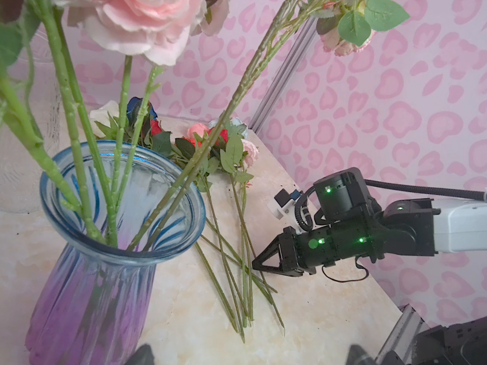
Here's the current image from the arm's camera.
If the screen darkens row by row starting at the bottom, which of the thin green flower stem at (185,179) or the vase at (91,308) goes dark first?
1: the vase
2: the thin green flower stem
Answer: 1
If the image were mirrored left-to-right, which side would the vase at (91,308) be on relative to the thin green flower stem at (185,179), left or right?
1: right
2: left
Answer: 1
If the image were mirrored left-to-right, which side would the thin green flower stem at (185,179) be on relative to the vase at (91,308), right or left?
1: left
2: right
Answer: 1
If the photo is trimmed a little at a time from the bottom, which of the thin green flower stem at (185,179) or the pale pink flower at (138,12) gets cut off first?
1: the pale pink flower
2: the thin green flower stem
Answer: 2
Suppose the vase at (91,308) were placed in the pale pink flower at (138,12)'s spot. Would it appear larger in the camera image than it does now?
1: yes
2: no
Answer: 1
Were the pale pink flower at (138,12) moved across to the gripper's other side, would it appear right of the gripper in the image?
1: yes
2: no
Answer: 1
